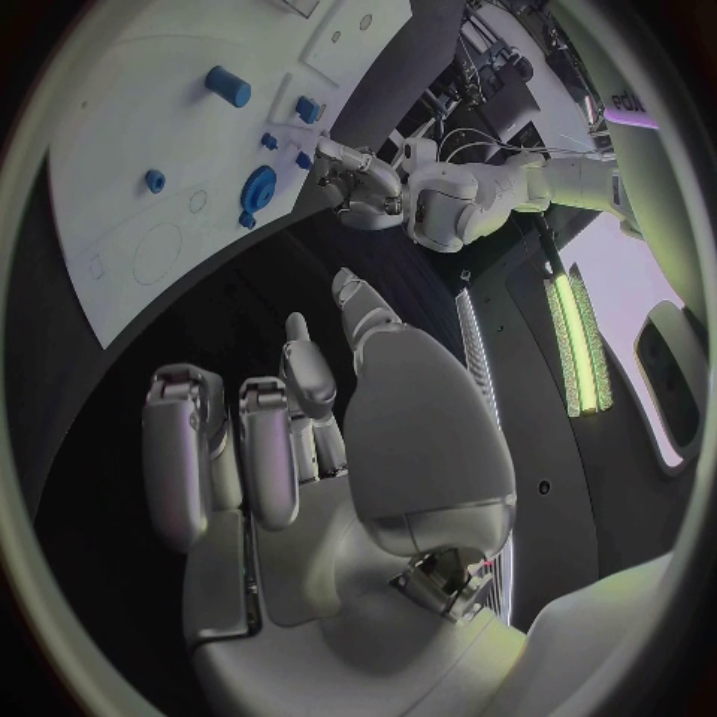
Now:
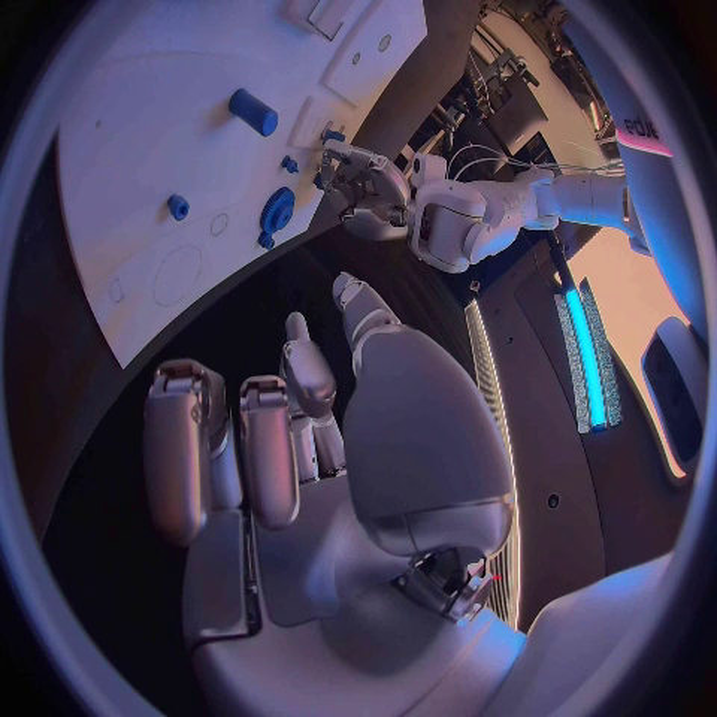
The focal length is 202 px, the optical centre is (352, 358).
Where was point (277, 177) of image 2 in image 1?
[256, 154]
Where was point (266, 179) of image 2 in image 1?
[245, 156]
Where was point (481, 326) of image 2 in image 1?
[472, 316]
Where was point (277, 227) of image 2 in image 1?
[257, 206]
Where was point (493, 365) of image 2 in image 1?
[484, 353]
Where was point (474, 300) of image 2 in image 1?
[465, 290]
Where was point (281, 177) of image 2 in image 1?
[261, 154]
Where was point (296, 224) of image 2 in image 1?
[279, 205]
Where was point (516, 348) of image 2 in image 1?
[506, 337]
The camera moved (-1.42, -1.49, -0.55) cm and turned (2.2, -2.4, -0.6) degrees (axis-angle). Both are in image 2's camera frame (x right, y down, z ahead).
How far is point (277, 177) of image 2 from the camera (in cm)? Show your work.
Match in image 1: (256, 154)
Lens distortion: too large to triangulate
Depth by eye ≈ 20.1 cm
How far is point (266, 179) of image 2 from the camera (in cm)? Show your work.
Match in image 1: (245, 156)
Lens distortion: too large to triangulate
Depth by eye ≈ 18.8 cm
